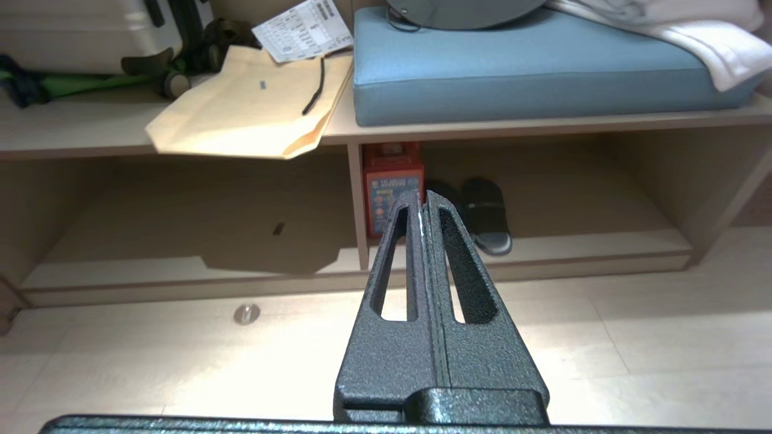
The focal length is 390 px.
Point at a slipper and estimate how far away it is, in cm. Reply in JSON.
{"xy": [484, 198], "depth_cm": 104.5}
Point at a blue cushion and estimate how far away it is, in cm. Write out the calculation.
Pixel: (547, 67)
Edges: (354, 66), (693, 56)
Size in the image = √((693 − 354)² + (66 − 56)²) = 339 px
Actual size ≈ 58.4 cm
Distance from the camera = focal length × actual size ÷ size in the image = 390 × 58.4 ÷ 339 = 67.2 cm
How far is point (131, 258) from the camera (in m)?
0.950
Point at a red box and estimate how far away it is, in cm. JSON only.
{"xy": [392, 158], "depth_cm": 90.4}
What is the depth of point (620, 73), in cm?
66.4
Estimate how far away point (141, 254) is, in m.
0.959
